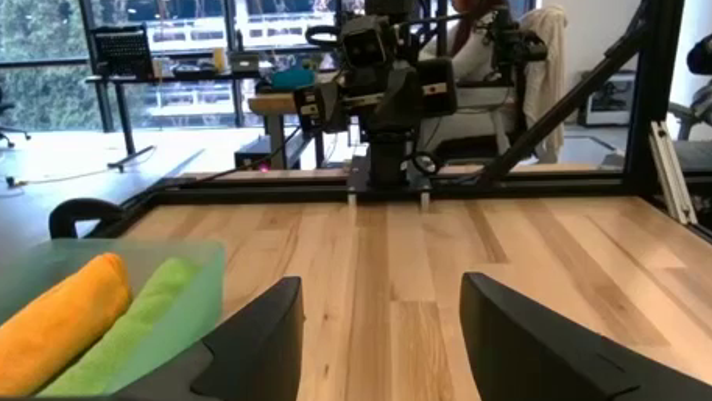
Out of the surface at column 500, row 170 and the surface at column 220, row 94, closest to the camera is the surface at column 500, row 170.
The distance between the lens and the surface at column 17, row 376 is 33.6 centimeters.
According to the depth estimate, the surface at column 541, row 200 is 72.7 centimeters from the camera.
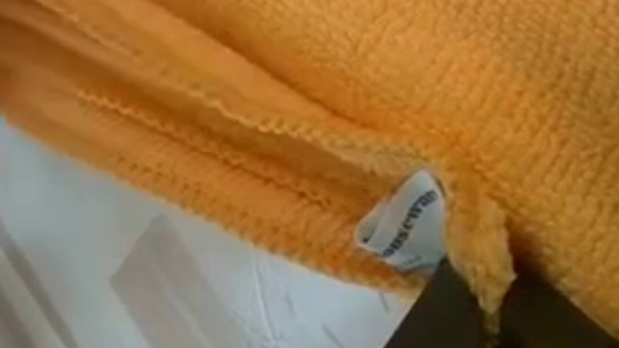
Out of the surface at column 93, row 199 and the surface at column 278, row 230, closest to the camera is the surface at column 278, row 230.
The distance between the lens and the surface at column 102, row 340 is 21.2 centimeters.
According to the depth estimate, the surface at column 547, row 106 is 9.6 centimeters from the camera.
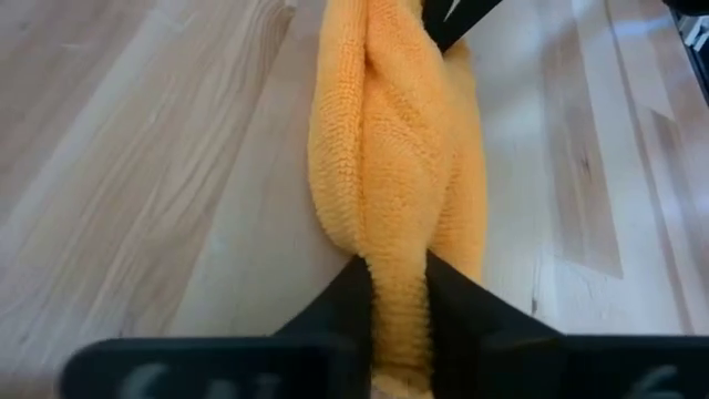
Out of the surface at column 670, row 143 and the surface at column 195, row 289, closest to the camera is the surface at column 195, row 289.
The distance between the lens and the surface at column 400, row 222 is 9.8 centimeters.
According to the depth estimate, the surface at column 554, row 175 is 16.5 centimeters from the camera.
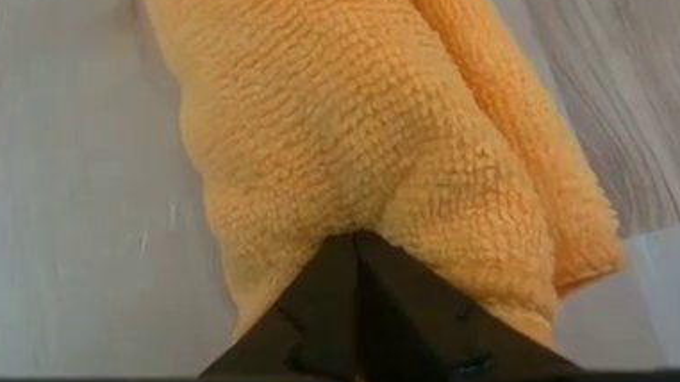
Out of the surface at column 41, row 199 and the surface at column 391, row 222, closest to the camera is the surface at column 391, row 222.
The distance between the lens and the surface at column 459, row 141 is 9.7 centimeters.
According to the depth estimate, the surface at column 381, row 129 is 9.7 centimeters from the camera.
